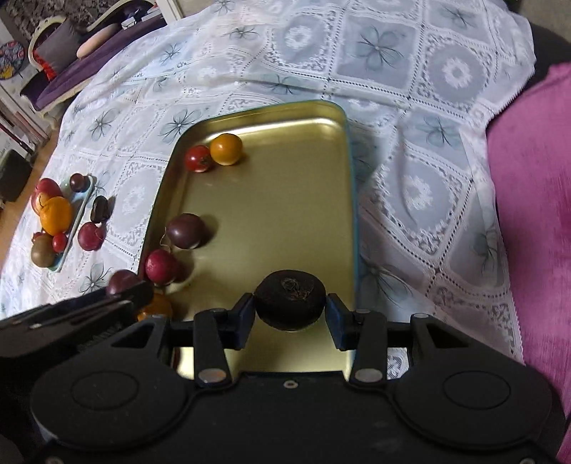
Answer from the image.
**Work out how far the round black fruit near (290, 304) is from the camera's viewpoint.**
Around 0.129 metres

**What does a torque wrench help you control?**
How tightly a bolt is turned

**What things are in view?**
Gripper, tray, round fruits, patterned tablecloth, pink fabric, chair

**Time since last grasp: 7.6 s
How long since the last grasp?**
7.6 s

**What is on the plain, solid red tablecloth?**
The tablecloth is actually pale and patterned.

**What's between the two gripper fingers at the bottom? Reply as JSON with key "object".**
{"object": "dark round fruit"}

